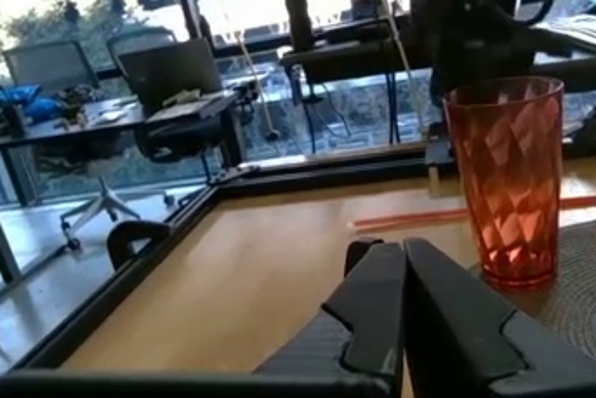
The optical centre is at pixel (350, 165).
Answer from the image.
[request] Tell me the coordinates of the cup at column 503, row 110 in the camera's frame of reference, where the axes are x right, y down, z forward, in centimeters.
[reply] 11.0, -4.0, 40.8
